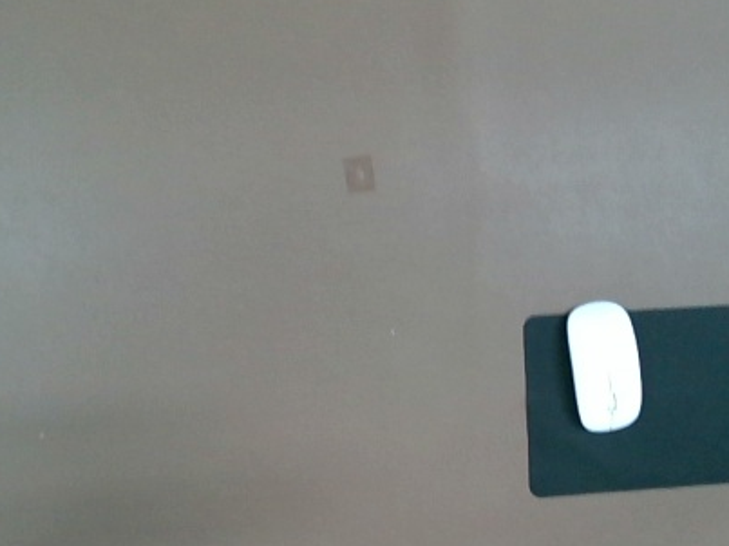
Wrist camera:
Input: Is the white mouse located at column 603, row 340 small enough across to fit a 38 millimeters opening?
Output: nope
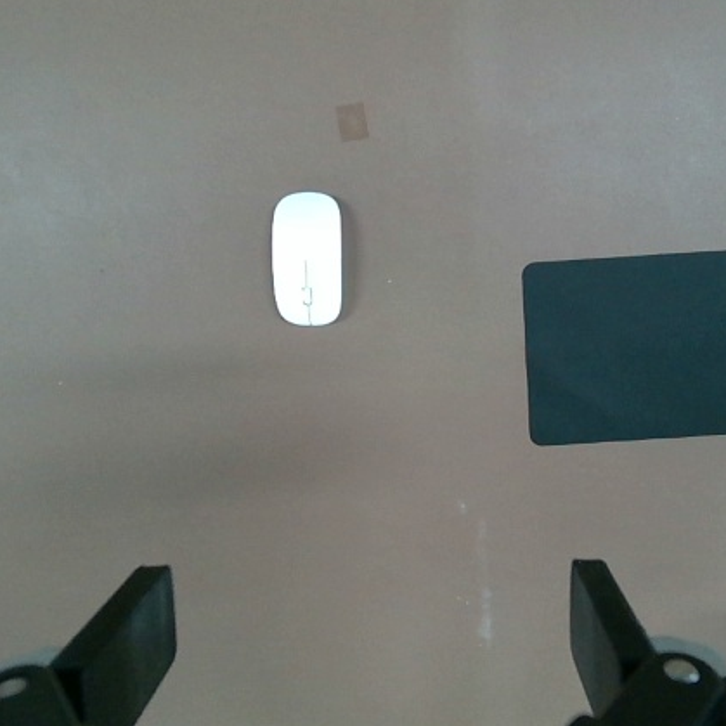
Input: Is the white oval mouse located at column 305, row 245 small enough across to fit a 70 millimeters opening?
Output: yep
